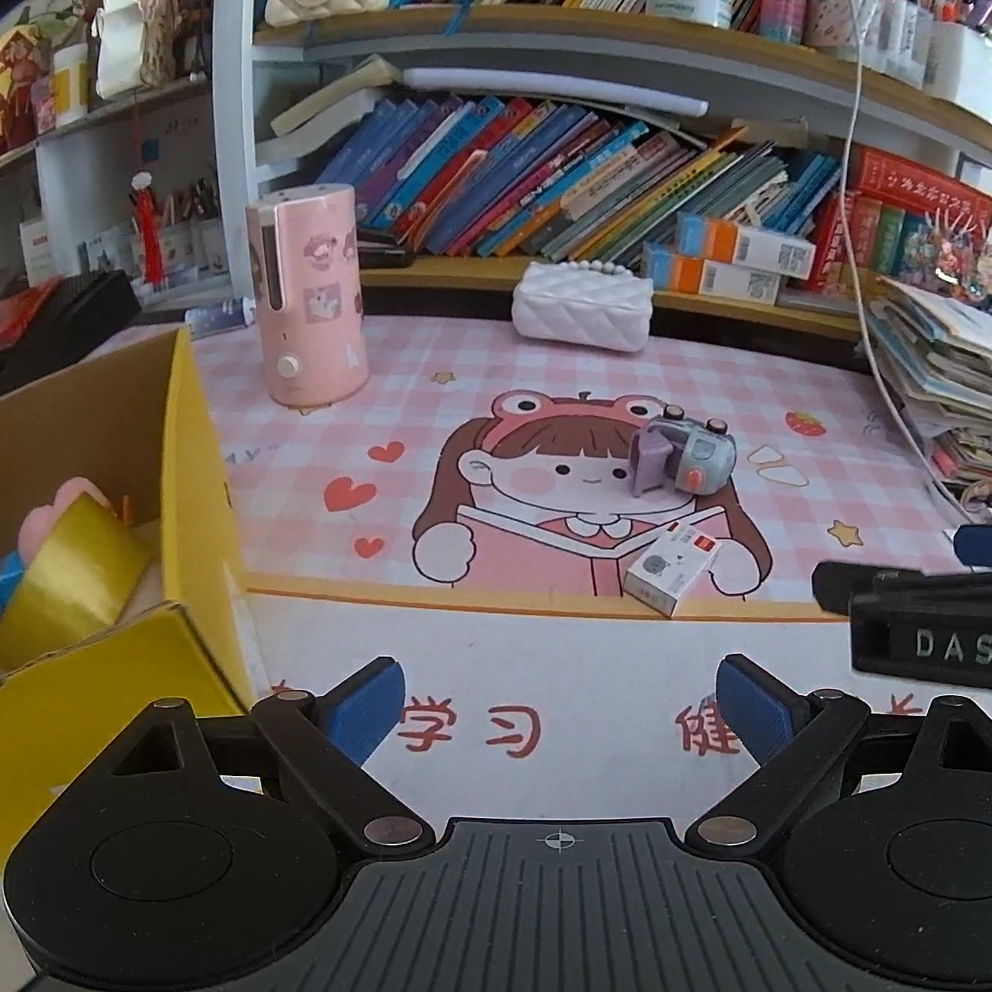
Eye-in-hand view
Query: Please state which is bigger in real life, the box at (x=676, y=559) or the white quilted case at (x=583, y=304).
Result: The white quilted case.
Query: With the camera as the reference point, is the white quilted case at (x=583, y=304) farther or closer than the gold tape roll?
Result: Farther.
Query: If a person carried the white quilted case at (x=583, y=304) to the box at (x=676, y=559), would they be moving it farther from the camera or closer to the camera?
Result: Closer.
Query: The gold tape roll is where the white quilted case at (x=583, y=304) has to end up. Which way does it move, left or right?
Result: Left.
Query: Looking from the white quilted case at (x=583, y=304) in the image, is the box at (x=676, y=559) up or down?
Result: Down.
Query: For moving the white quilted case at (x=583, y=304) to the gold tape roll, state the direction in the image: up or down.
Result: Down.
